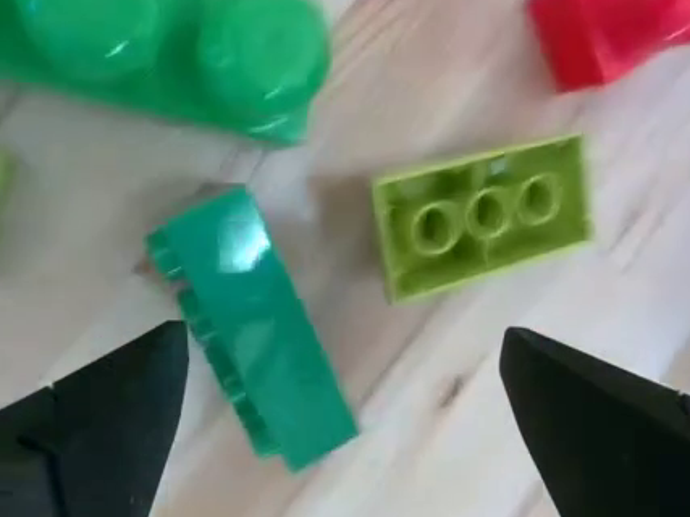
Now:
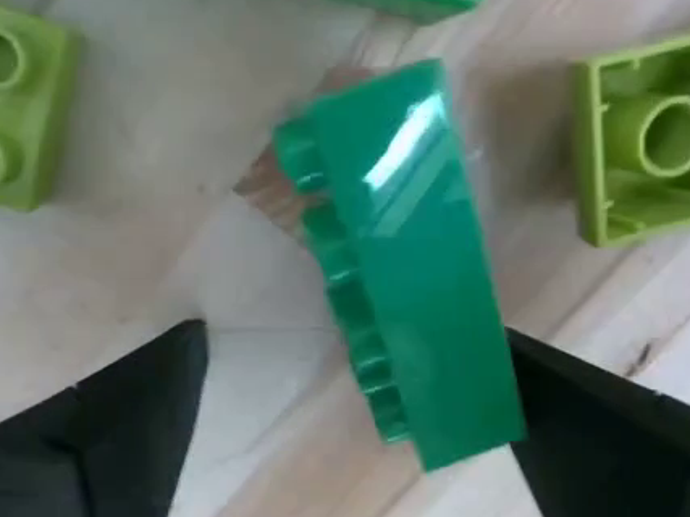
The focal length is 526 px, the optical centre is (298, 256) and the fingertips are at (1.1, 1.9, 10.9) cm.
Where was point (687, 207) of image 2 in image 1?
[449, 275]
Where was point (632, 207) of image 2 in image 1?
[420, 275]
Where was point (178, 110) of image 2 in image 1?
[88, 214]
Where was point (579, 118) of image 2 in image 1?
[372, 218]
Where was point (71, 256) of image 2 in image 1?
out of view
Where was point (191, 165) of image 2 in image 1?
[98, 253]
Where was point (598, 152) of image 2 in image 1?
[384, 240]
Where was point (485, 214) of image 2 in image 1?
[323, 285]
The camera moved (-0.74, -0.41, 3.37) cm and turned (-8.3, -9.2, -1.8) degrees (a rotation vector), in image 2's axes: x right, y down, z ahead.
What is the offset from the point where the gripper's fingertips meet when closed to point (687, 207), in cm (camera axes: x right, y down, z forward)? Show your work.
Same point in image 1: (449, 275)
Lens distortion: small
With the camera's turn undone = (449, 275) rotated by (8.3, 9.2, 1.8) degrees = (547, 204)
Disparity in x = 547 - 687 = -140 px
Pixels from centre = 547 - 298 = 249 px
Depth = (focal length · move right - pixels from centre · move ahead) / disparity = (526 · (-0.74) - 249 · 3.37) / (-140) = (-389.24 - 839.13) / (-140) = -1228.37 / (-140) = 8.8 cm
Right of the camera = (x - centre x) · depth / focal length = (687 - 298) · 8.8 / 526 = 6.5 cm
Down from the camera = (y - centre y) · depth / focal length = (207 - 256) · 8.8 / 526 = -0.8 cm
From the fingertips = (right, down, depth) - fingertips = (6.5, -0.8, 8.8) - (1.1, 1.9, 10.9) = (5.4, -2.7, -2.1) cm
Would the fingertips close on that exact spot? no
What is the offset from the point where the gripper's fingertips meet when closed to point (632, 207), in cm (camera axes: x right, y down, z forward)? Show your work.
Same point in image 1: (420, 275)
Lens distortion: small
With the camera's turn undone = (420, 275) rotated by (8.3, 9.2, 1.8) degrees = (515, 203)
Disparity in x = 515 - 632 = -117 px
Pixels from centre = 515 - 298 = 217 px
Depth = (focal length · move right - pixels from centre · move ahead) / disparity = (526 · (-0.74) - 217 · 3.37) / (-117) = (-389.24 - 731.29) / (-117) = -1120.53 / (-117) = 9.6 cm
Right of the camera = (x - centre x) · depth / focal length = (632 - 298) · 9.6 / 526 = 6.1 cm
Down from the camera = (y - centre y) · depth / focal length = (207 - 256) · 9.6 / 526 = -0.9 cm
From the fingertips = (right, down, depth) - fingertips = (6.1, -0.9, 9.6) - (1.1, 1.9, 10.9) = (5.0, -2.8, -1.3) cm
Would the fingertips close on that exact spot? no
